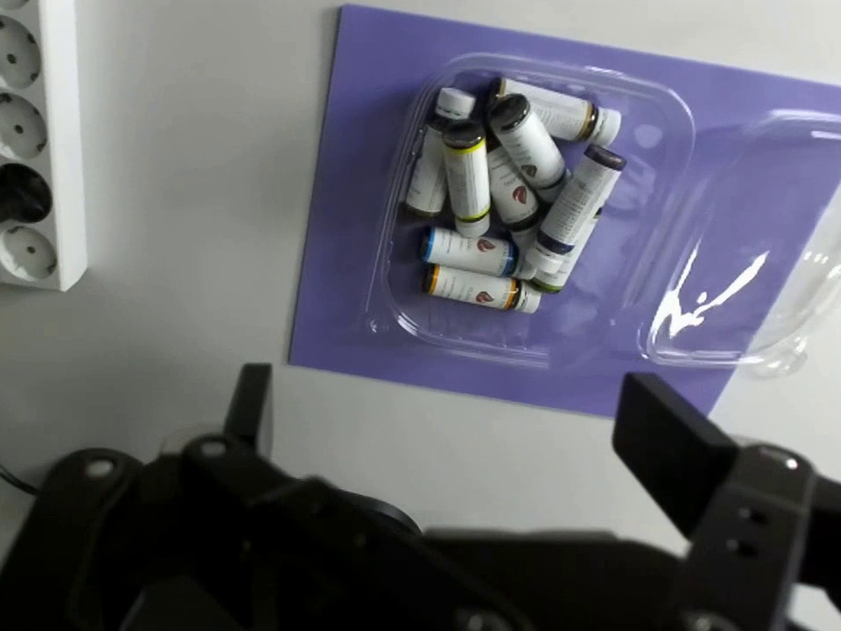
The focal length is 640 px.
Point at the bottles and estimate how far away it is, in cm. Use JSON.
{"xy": [469, 251], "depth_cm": 42.0}
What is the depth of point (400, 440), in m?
0.540
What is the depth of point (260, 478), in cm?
10.6
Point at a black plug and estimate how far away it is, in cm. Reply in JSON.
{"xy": [24, 193], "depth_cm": 40.3}
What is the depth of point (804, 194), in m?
0.406
